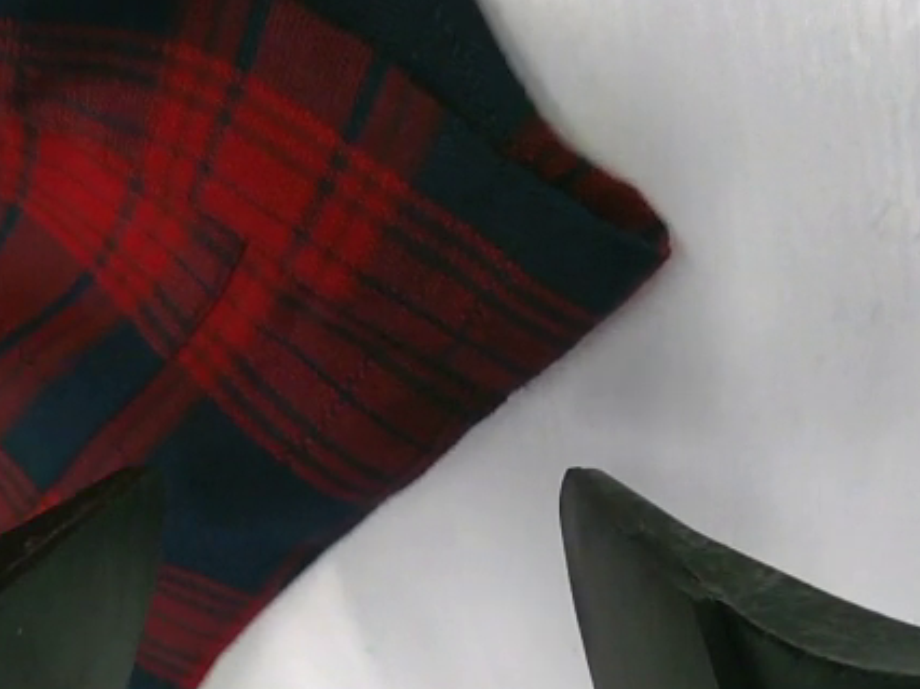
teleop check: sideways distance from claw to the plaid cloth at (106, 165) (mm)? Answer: 44 to the left
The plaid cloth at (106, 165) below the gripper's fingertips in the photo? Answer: no
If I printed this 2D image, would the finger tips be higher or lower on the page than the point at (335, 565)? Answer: higher
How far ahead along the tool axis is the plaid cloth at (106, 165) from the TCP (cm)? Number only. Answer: 4.3
